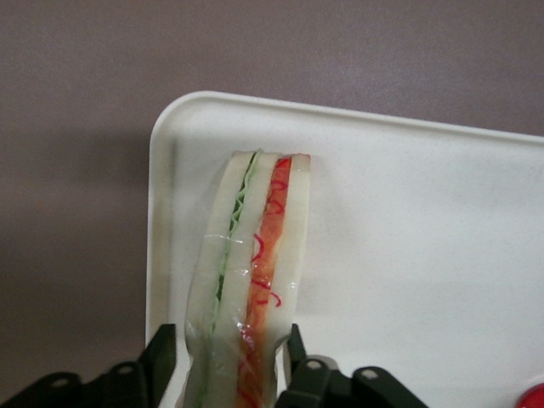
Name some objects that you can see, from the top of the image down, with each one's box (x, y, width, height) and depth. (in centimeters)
- white tray: [147, 92, 397, 316], 21.7 cm
- wrapped sandwich: [183, 150, 127, 258], 13.2 cm

